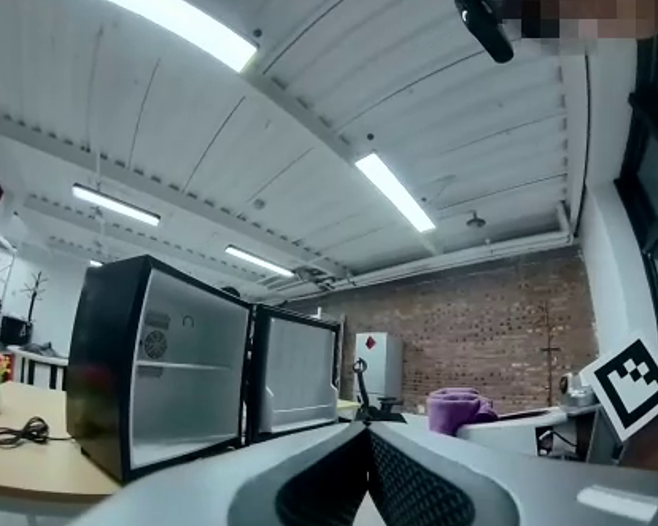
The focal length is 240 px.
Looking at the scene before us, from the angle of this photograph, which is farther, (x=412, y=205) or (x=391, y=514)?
(x=412, y=205)

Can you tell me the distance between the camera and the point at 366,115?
1801 mm

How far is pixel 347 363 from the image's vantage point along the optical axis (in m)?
3.842

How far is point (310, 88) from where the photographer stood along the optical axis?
1645 mm

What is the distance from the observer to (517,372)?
2.165 meters

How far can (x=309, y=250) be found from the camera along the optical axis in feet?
13.413

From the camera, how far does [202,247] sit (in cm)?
399.8

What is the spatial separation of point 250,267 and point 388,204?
10.109 ft

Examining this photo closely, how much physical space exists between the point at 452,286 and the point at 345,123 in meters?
2.591

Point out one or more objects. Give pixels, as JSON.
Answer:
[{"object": "fridge", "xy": [158, 367]}]

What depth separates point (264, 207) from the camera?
3099 millimetres

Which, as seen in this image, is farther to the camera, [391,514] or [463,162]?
[463,162]

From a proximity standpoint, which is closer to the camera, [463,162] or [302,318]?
[302,318]

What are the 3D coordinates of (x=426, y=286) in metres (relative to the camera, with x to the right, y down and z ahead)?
(1.508, 0.342, 3.504)

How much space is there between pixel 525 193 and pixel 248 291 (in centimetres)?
507.5

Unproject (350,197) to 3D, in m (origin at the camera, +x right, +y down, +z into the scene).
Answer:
(0.236, -0.755, 2.773)

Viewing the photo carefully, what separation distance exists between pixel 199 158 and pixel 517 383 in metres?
4.379

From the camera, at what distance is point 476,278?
300.8 centimetres
